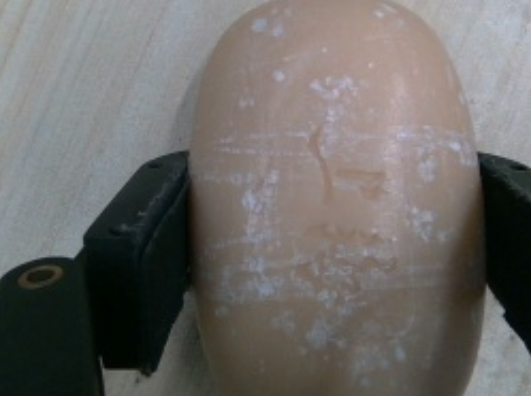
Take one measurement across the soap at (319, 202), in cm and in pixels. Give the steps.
Actual size ≈ 5.1 cm
Endpoints: (194, 207), (481, 197)
Size in the image = sqrt((481 - 194)^2 + (207 - 197)^2) = 287 px
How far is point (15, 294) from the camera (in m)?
0.061
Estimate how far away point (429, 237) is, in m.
0.074
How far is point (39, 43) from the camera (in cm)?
11.2
